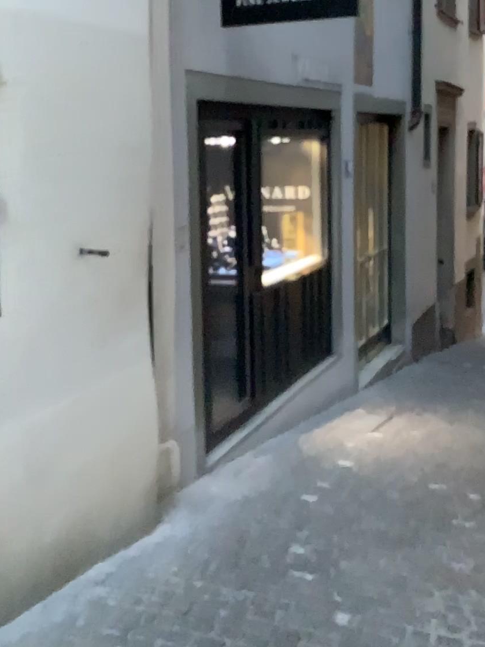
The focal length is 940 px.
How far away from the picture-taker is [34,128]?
312 centimetres

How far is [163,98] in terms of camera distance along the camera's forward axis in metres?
4.56

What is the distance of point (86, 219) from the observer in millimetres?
3481

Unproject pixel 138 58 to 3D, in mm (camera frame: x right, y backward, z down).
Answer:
(-433, -3794, -1098)

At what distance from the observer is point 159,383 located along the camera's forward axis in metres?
4.78

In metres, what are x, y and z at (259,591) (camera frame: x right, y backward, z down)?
(0.06, -3.60, 1.00)

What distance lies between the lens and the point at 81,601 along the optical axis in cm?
344

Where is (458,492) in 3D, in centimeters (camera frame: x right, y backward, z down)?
(114, -509, 89)

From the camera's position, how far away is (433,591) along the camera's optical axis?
3.75 m

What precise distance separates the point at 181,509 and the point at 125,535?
49 centimetres

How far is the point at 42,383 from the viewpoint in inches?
130

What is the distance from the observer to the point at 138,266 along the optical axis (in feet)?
13.3

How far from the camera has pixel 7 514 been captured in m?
3.18
